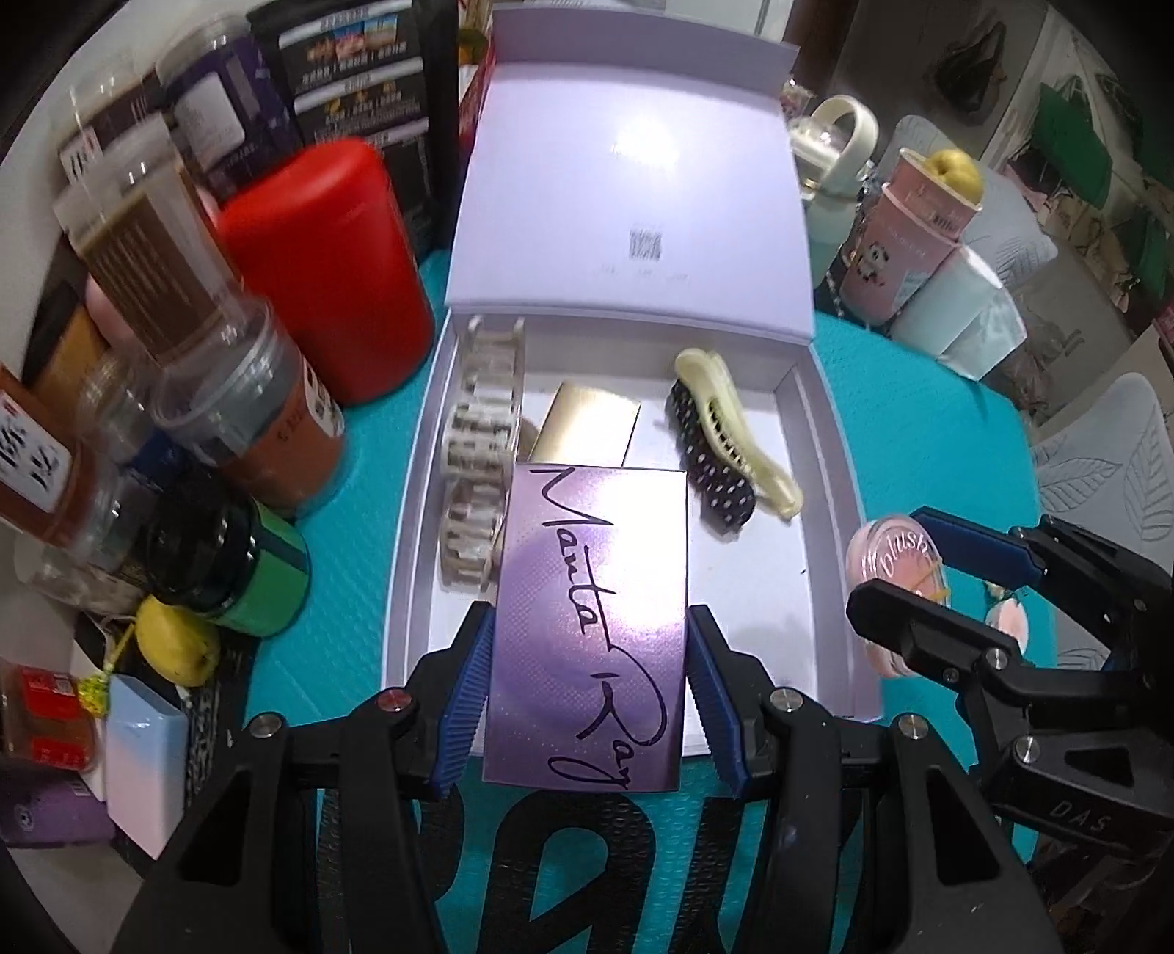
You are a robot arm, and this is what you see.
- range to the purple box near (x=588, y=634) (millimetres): 107
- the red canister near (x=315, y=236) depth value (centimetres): 15.7
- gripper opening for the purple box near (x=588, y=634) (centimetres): 4.7
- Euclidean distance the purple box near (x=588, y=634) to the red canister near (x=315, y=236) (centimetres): 20.7
